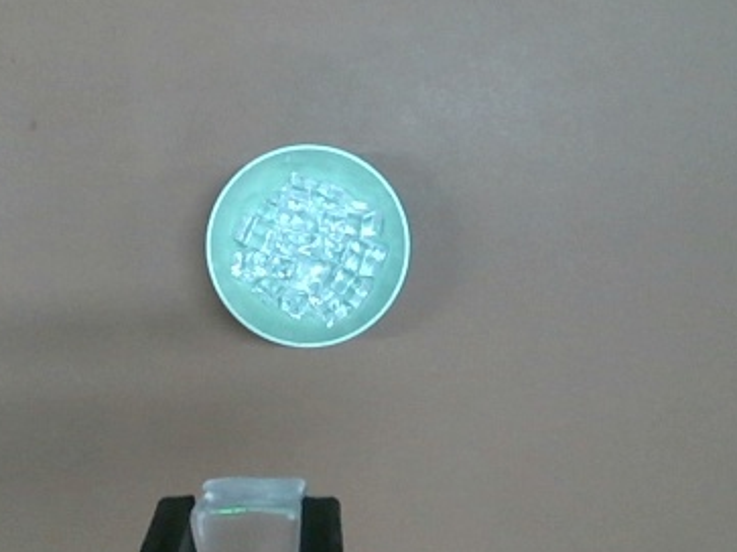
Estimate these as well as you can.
**What is the distance between pixel (161, 362) and pixel (74, 473), measured point to point in inches? Digits only.**
4.3

**Pixel (498, 484) is how far from pixel (157, 390) in inches? Digits only.**
10.4

**Checking: how far is pixel (53, 240) from pixel (45, 376) in inches? Digits only.**
4.0

**Depth reading at pixel (161, 362) in inches? Digits only.**
22.6

**At what distance from the camera does pixel (39, 274) appear in inches? Digits only.**
22.1

